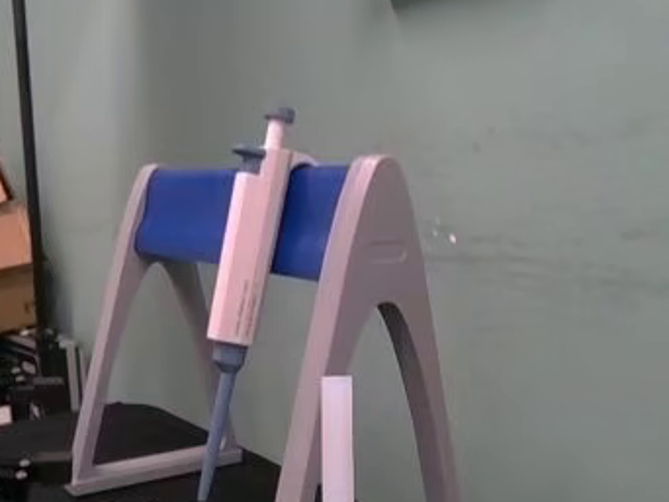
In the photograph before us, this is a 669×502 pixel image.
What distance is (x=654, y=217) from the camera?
0.697 m

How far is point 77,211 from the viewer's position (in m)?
1.719

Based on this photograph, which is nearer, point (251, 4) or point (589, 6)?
point (589, 6)

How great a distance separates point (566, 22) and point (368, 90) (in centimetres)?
27.5

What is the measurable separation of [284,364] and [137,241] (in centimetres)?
53.5

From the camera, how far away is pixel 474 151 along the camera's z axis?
0.846 m

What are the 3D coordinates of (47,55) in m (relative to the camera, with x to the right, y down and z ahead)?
(-0.657, -0.445, 1.782)

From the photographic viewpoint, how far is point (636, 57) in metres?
0.704

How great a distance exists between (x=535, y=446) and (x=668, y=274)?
0.758 ft

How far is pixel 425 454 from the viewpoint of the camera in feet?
1.572

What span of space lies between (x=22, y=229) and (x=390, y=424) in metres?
1.187

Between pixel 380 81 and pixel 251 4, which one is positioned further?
pixel 251 4

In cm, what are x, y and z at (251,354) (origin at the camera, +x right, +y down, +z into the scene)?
(-13.0, 16.2, 119.0)

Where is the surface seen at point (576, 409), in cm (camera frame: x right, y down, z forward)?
(23.8, 15.7, 76.2)

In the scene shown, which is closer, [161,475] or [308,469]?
[308,469]

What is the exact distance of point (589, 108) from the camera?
740mm

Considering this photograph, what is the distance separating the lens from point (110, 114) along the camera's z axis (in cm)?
154.6

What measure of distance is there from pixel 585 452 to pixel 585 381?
71 millimetres

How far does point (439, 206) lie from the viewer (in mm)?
889

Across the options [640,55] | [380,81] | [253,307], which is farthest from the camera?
[380,81]

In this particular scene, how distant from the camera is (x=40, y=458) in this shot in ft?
1.345

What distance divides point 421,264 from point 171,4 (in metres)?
1.022

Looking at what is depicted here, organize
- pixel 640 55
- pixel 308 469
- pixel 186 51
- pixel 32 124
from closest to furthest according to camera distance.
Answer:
pixel 308 469 < pixel 640 55 < pixel 32 124 < pixel 186 51
